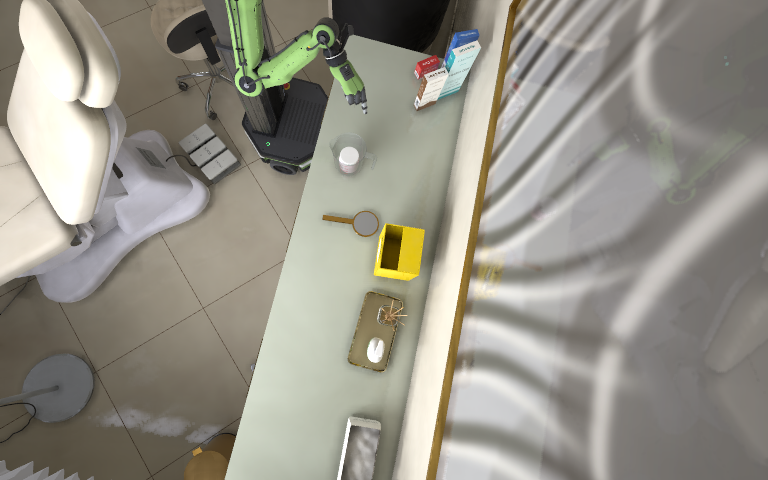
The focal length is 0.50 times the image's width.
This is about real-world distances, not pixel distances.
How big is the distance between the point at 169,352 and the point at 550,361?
7.255 ft

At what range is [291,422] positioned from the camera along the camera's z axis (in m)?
1.329

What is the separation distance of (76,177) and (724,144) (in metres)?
1.777

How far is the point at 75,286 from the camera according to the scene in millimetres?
2075

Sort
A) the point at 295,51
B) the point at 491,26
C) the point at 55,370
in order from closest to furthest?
1. the point at 295,51
2. the point at 491,26
3. the point at 55,370

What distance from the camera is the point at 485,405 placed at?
689 mm

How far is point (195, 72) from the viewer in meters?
2.500

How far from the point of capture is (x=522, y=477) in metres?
0.520

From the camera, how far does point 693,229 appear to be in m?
0.344

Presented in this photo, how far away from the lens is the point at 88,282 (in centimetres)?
208.9

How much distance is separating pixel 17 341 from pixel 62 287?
401 mm

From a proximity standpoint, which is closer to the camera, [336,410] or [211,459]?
[336,410]

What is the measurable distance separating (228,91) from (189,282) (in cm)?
120.0

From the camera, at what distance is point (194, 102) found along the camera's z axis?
8.079ft

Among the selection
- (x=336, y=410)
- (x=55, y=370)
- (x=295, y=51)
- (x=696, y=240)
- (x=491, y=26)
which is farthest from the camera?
(x=55, y=370)

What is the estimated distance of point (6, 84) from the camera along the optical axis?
2.360 meters

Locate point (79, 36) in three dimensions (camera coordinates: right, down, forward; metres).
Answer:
(-0.913, -0.610, 1.198)

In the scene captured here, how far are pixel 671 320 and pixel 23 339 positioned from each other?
2.828 m

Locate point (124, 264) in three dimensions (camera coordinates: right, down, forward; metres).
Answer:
(-1.455, 0.137, 2.241)

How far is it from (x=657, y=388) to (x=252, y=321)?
2.175m

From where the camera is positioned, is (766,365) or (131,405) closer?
(766,365)

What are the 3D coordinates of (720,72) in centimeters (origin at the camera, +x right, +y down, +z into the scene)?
(29.9, -14.9, 35.5)

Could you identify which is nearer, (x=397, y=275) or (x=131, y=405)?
(x=397, y=275)
